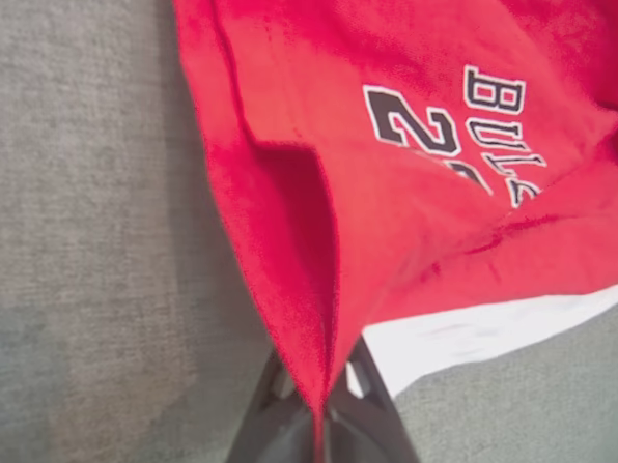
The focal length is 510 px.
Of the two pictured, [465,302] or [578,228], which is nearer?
[465,302]

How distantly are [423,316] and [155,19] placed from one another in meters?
0.099

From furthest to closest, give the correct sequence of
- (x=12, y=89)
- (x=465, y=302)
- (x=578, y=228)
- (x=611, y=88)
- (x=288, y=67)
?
(x=611, y=88)
(x=578, y=228)
(x=465, y=302)
(x=288, y=67)
(x=12, y=89)

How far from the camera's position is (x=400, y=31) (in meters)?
0.135

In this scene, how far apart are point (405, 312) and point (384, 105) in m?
0.055

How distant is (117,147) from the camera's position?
0.101 metres

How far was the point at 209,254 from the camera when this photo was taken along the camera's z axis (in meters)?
0.111

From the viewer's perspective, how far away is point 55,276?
3.64 inches

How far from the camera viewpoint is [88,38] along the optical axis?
10.0 centimetres

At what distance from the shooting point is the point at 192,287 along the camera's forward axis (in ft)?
0.354

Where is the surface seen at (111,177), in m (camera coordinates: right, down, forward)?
(-0.038, -0.010, 0.100)

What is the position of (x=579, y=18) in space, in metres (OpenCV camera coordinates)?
(0.104, -0.082, 0.195)

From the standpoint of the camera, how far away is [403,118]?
13.5 cm

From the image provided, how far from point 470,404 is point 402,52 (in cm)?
11.3

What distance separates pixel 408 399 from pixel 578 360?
0.348ft

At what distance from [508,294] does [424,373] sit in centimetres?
3.6

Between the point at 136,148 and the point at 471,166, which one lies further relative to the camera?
the point at 471,166

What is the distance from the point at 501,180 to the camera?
14.2cm

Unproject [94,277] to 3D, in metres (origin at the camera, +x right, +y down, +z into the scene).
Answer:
(-0.040, 0.009, 0.097)

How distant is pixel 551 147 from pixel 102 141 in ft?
0.439

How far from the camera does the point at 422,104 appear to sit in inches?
5.48

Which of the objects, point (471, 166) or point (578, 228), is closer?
point (471, 166)

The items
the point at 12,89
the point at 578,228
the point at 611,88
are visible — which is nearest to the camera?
the point at 12,89
